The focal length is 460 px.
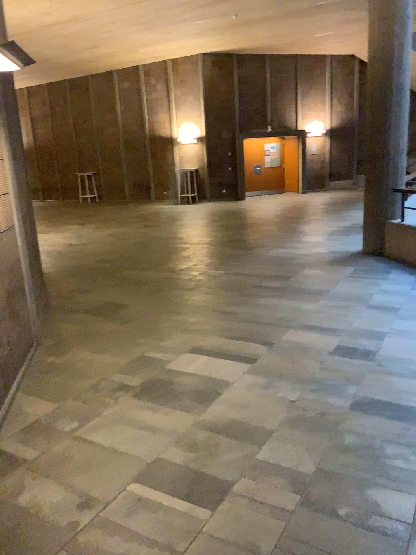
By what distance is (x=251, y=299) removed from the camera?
193 inches

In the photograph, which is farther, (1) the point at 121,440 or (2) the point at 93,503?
(1) the point at 121,440

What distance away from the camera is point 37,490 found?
2191mm

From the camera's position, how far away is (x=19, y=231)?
3561 mm

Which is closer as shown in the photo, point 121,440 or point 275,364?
point 121,440

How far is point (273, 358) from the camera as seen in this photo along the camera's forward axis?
3496 millimetres

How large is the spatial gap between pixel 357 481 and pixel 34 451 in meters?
1.67

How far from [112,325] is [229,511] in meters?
2.63

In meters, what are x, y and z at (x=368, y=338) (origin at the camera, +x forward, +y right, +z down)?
(3.73, 1.30, 0.54)

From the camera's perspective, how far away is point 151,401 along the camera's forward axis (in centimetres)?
296

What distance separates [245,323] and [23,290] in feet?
6.32

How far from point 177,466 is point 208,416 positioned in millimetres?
480

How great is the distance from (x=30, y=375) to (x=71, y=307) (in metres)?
1.53

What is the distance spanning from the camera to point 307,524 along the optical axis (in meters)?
1.90

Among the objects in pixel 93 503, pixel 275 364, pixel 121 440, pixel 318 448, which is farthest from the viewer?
pixel 275 364

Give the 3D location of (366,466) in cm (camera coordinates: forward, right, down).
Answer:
(222, 77, 94)

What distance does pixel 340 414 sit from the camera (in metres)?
2.68

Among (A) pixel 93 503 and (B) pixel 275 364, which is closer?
(A) pixel 93 503

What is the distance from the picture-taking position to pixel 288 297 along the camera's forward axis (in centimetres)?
489

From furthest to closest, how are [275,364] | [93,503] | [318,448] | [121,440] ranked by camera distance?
[275,364]
[121,440]
[318,448]
[93,503]

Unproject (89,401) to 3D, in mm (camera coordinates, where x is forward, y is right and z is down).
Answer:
(3008, -772, 846)

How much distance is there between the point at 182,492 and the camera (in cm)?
212

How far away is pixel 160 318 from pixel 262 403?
6.09 feet
